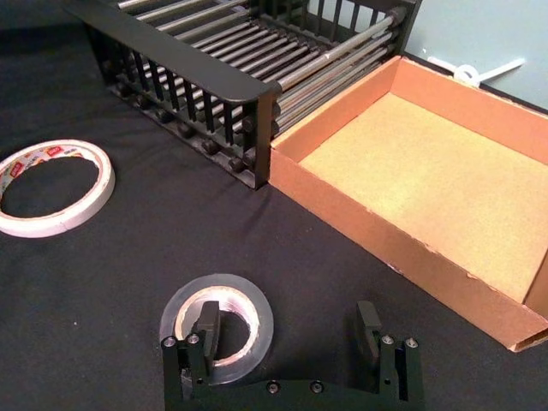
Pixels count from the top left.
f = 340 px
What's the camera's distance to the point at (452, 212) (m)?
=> That's 0.265 m.
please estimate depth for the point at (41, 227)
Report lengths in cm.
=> 22.7 cm, roughly.
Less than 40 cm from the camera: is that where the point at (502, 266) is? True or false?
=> True.
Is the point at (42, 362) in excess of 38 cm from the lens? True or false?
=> False.
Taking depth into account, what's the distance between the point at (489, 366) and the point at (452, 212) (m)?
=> roughly 0.116 m
